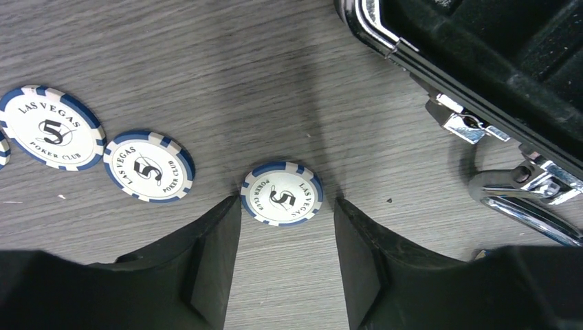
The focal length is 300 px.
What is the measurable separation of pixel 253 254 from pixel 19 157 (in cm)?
12.4

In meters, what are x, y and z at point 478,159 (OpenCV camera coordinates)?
(0.084, -0.003, 0.133)

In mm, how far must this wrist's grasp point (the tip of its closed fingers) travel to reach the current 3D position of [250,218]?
23

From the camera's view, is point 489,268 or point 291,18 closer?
point 489,268

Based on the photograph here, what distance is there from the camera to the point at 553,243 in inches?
6.57

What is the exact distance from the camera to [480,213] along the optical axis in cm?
15.4

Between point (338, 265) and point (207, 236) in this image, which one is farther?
point (338, 265)

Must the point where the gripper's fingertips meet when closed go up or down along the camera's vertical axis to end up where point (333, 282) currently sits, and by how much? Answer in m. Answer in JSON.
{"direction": "down", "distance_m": 0.058}

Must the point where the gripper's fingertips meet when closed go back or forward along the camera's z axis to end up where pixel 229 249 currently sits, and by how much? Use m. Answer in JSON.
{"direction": "back", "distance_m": 0.030}

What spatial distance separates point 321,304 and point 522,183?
0.504 feet

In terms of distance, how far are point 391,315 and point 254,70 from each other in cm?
8.9

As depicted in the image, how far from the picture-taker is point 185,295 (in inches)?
2.73

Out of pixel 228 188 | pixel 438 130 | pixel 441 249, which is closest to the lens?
pixel 438 130

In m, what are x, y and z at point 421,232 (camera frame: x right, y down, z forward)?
(0.072, 0.037, 0.163)

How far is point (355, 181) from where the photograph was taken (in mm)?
141

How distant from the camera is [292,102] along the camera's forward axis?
0.12 metres

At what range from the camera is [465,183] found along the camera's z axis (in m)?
0.14

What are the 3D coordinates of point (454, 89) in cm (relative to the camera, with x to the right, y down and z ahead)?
(4.2, -2.0, 7.6)

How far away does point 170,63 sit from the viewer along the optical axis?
109 mm

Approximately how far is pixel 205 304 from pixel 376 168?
0.298 ft

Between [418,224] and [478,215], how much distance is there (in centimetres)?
3.1

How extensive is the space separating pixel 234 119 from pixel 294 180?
38mm

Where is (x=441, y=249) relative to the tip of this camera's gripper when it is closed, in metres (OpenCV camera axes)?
(0.090, 0.030, 0.022)

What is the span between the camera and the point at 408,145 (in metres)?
0.13

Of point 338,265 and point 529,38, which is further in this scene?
point 338,265

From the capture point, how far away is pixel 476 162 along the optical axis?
13.4 centimetres

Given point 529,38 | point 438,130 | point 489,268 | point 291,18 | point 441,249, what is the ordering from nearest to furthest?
point 489,268
point 529,38
point 291,18
point 438,130
point 441,249
